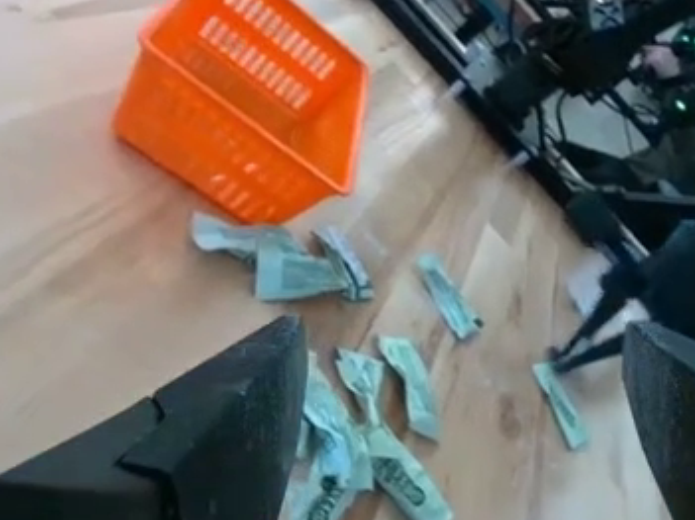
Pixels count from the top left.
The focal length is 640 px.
> To aim at the basket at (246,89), where should the TCP go, across and up or down?
A. left by 119 millimetres, up by 9 millimetres
B. right by 119 millimetres, up by 9 millimetres
A
> The basket: still ahead of the fingertips after they advance 100 millimetres in the direction they face?
A. Yes
B. No
A
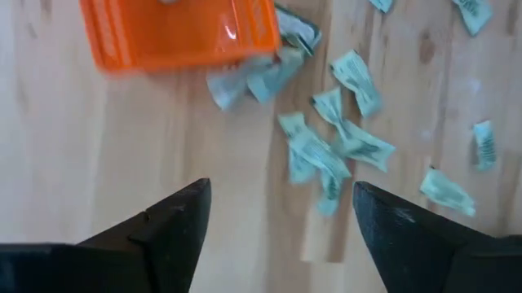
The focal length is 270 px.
> To aim at the basket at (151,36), where should the TCP go, across and up or down?
A. left by 98 millimetres, down by 69 millimetres
B. right by 98 millimetres, up by 69 millimetres
C. right by 98 millimetres, down by 69 millimetres
D. left by 98 millimetres, up by 69 millimetres
D
> The basket: still ahead of the fingertips after they advance 50 millimetres in the direction they face?
A. Yes
B. No
A
